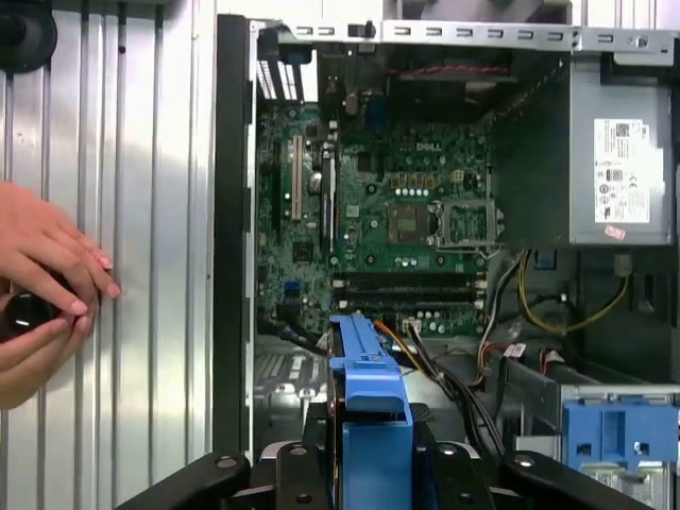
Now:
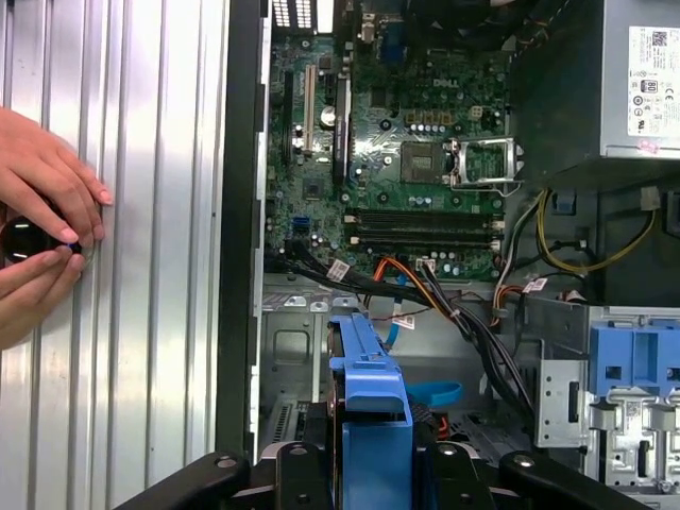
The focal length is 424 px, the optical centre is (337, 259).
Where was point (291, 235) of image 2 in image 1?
[283, 298]
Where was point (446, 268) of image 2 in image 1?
[432, 326]
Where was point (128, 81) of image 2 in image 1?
[123, 150]
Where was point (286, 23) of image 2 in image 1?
[273, 96]
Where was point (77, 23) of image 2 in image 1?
[73, 96]
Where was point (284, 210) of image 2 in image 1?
[275, 274]
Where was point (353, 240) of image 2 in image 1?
[341, 304]
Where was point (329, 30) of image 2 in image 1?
[315, 99]
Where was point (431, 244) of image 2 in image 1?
[417, 304]
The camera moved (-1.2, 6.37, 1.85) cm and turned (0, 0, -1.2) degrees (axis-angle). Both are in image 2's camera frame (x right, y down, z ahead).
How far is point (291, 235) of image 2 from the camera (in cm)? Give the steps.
Same point in image 1: (283, 298)
Lens distortion: small
With the camera's turn undone = (283, 298) rotated by (0, 0, 1.2) degrees = (282, 297)
Parallax in y = 297 - 235 = 62 px
Pixels from centre = 297 - 259 = 38 px
Depth = (focal length * move down - pixels from centre * move ahead) / parallax = (424 * 6.37 - 38 * 1.85) / 62 = (2700.88 - 70.3) / 62 = 2630.58 / 62 = 42.4 cm
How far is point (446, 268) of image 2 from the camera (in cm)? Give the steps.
Same point in image 1: (432, 326)
Lens distortion: small
With the camera's turn undone = (432, 326) rotated by (0, 0, 1.2) degrees = (431, 328)
Parallax in y = 328 - 268 = 60 px
Pixels from centre = 328 - 259 = 69 px
Depth = (focal length * move down - pixels from centre * move ahead) / parallax = (424 * 6.37 - 69 * 1.85) / 60 = (2700.88 - 127.65) / 60 = 2573.23 / 60 = 42.9 cm
